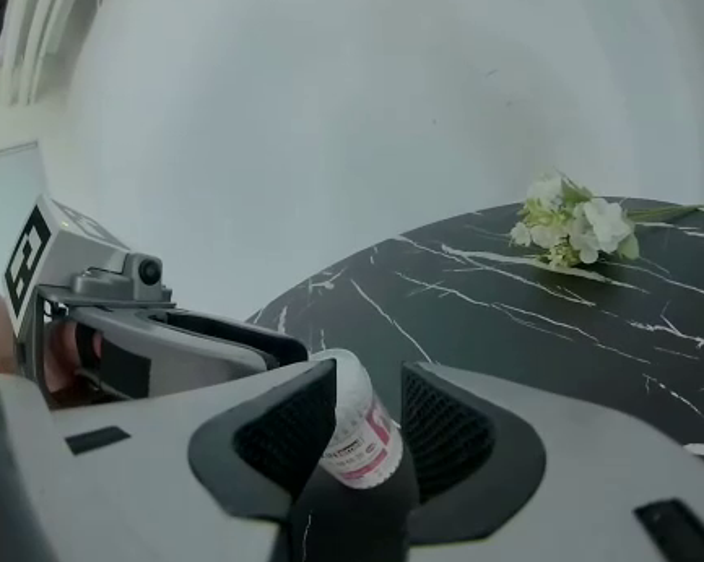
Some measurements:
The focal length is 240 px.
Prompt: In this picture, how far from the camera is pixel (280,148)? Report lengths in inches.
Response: 23 in

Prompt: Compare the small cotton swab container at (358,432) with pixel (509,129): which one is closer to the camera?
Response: The small cotton swab container at (358,432)

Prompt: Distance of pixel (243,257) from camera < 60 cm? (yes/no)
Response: No

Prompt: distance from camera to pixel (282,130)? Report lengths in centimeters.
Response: 57 cm

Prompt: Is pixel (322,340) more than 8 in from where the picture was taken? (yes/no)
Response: Yes

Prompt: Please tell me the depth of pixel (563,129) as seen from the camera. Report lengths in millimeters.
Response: 343 mm

